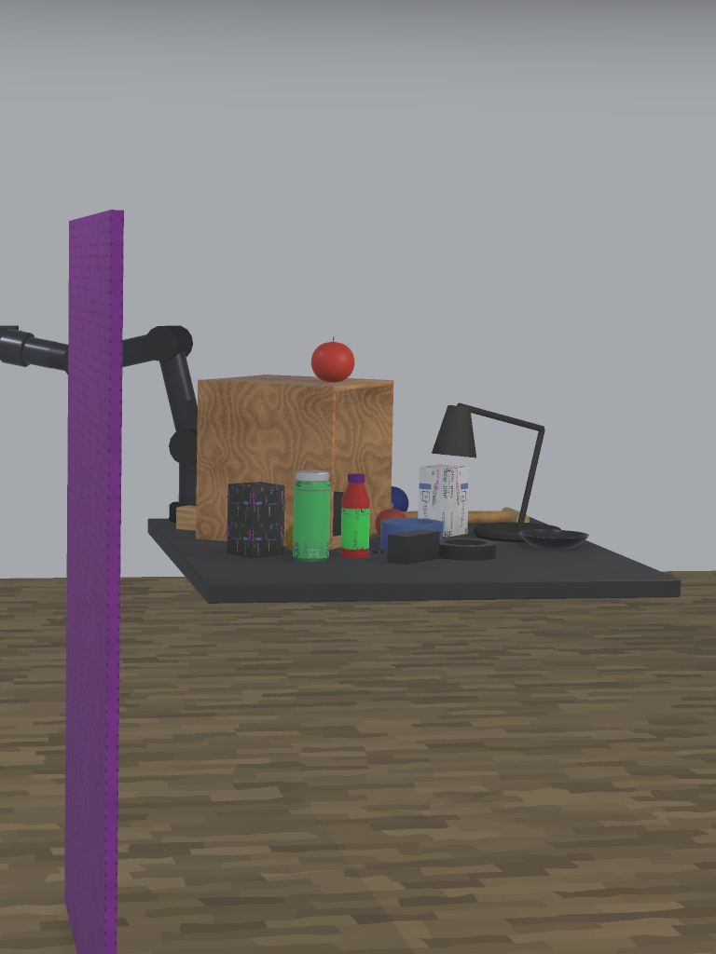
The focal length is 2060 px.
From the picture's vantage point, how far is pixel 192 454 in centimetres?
395.6

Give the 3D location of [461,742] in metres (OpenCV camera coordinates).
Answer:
(0.277, 0.713, 5.542)

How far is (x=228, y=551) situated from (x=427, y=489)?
47.4 cm

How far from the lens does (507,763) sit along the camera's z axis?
5310mm

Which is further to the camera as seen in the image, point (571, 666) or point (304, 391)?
point (571, 666)

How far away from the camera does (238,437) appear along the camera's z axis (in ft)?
12.132

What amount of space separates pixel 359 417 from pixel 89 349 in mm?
610

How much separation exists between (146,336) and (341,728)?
1998mm

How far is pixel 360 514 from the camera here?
11.602ft

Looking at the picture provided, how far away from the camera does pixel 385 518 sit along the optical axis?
377.3cm

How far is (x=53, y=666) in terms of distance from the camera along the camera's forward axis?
646.4 centimetres

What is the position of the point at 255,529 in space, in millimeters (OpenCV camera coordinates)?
(-174, 90, 3518)

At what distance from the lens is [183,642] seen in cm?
692.9

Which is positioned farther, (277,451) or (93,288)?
(277,451)

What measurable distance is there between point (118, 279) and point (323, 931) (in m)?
1.451

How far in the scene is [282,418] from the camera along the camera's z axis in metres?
3.658
